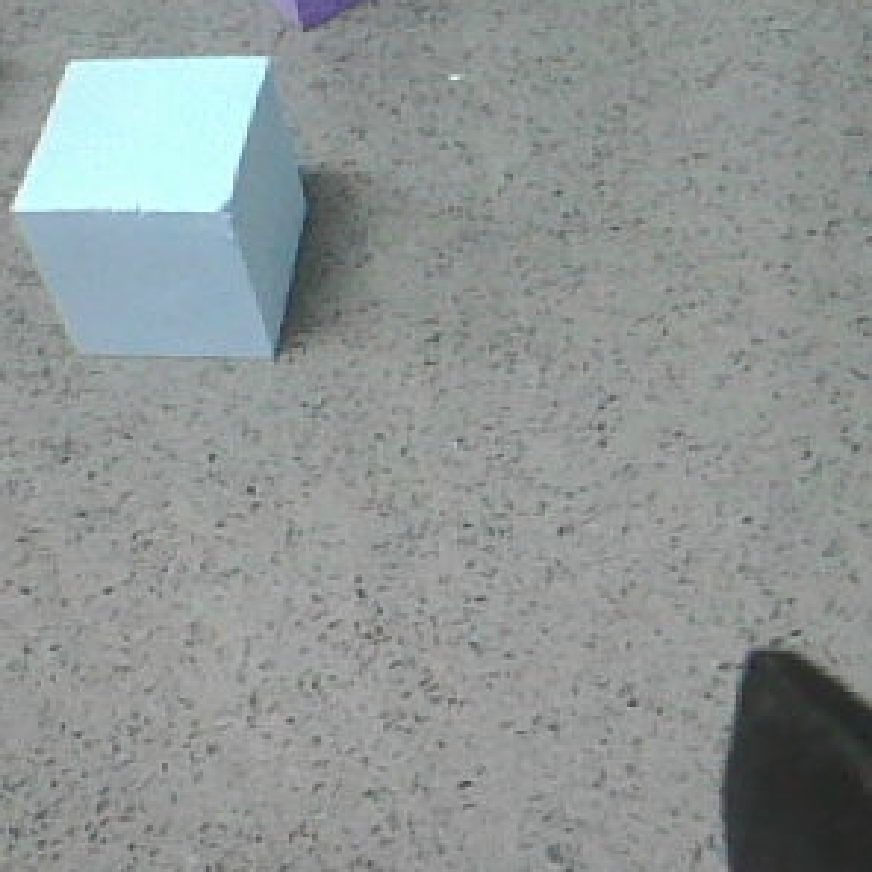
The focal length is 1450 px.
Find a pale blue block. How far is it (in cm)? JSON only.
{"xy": [160, 204], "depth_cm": 36.6}
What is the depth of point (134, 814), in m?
0.332
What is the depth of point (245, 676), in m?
0.349
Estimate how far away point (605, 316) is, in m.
0.399
